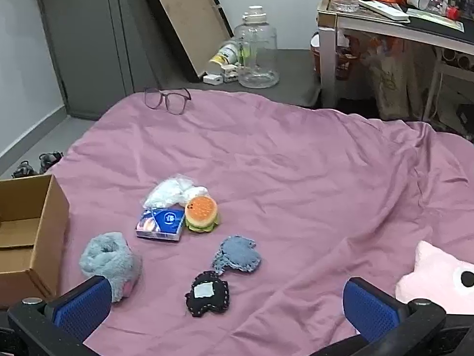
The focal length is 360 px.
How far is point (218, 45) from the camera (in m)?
1.199
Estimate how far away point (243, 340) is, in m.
0.404
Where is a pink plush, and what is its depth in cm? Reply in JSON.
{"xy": [437, 278], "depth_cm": 38.9}
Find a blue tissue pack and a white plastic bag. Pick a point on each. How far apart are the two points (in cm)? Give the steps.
Blue tissue pack: pixel (157, 223), depth ≈ 55.7 cm
White plastic bag: pixel (176, 190), depth ≈ 60.4 cm
Gap across the image ≈ 5.7 cm
Depth gap = 60.4 - 55.7 = 4.7 cm
Total distance = √(gap across the image² + depth gap²) = √(5.7² + 4.7²) = 7.4 cm
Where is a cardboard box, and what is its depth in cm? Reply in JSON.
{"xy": [6, 256], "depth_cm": 54.1}
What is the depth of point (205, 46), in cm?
112.3
